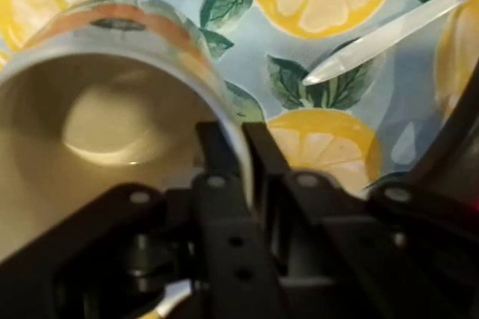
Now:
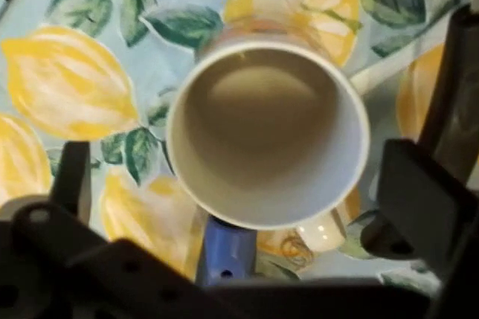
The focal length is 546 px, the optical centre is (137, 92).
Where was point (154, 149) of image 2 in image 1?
hidden
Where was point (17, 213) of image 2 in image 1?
on the gripper
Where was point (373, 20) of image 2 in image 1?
out of view
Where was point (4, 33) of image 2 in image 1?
out of view
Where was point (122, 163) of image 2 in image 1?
hidden
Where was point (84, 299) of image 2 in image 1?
on the gripper
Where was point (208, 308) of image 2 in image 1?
on the gripper
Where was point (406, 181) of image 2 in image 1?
on the gripper
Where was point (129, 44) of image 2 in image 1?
out of view
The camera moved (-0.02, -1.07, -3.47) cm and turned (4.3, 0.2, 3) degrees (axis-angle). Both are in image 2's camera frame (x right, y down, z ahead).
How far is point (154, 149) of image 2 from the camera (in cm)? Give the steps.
Match in image 1: hidden, so can't triangulate
Estimated depth ≈ 34.7 cm
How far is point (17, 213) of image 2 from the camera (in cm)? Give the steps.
Match in image 1: it moves with the camera, so can't triangulate
Estimated depth ≈ 11.6 cm
